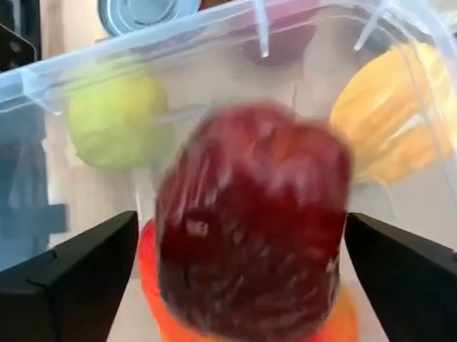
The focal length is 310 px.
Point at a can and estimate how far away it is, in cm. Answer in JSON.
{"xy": [128, 15], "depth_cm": 24.3}
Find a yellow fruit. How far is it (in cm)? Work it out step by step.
Location: (398, 119)
Edge pixels: (346, 138), (450, 86)
Size in pixels = sqrt((450 - 346)**2 + (138 - 86)**2) = 116 px
Physical size ~ 7.1 cm
Depth = focal length * physical size / size in pixels = 310 * 7.1 / 116 = 19.0 cm
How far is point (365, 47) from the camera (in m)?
0.241
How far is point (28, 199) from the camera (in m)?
0.268
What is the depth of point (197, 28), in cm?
24.2
